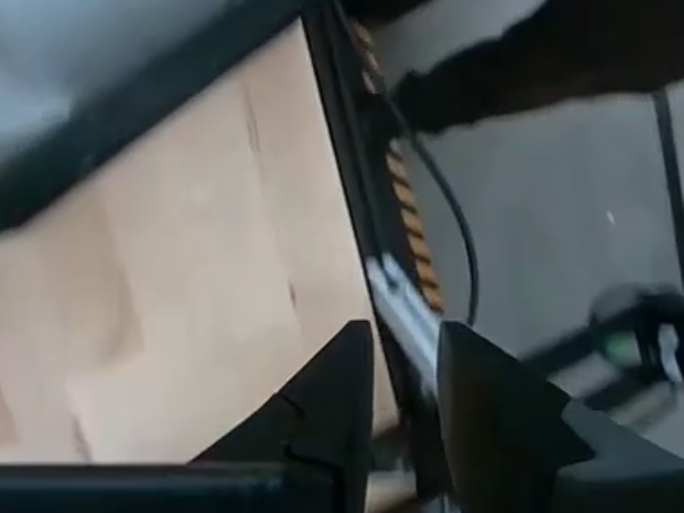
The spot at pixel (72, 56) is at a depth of 14 cm.
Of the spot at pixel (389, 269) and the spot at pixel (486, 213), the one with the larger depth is the spot at pixel (486, 213).
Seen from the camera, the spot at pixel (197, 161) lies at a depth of 33 cm.
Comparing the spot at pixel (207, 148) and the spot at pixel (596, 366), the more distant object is the spot at pixel (596, 366).
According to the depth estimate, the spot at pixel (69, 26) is 13 cm from the camera.
